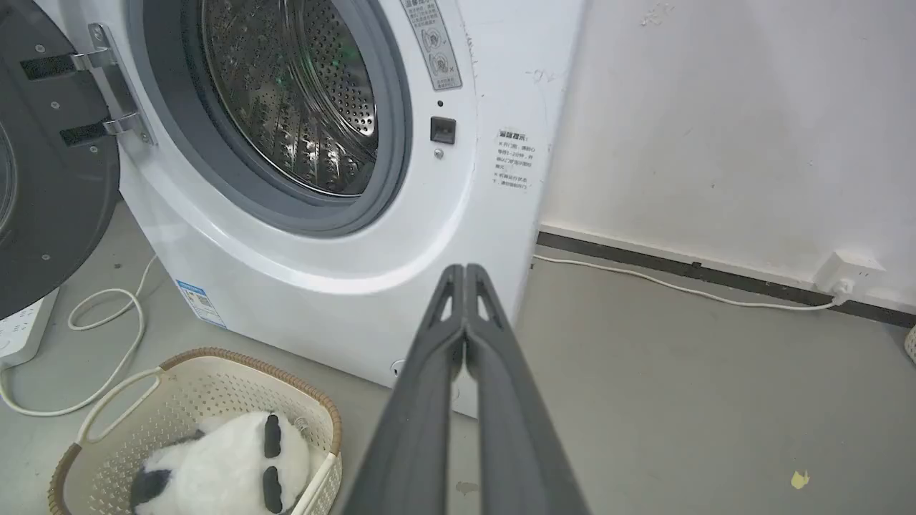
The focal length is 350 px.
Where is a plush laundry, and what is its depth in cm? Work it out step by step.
Pixel: (229, 466)
Edge pixels: (143, 462), (313, 462)
Size in pixels = 313 - 143 = 170 px
True size ≈ 21.4 cm
Distance = focal length × true size / size in pixels = 350 × 21.4 / 170 = 44.1 cm
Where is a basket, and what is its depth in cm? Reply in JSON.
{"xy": [215, 356], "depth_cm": 49.7}
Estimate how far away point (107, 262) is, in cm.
86.0
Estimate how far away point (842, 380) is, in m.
0.652
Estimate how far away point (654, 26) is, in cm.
61.0
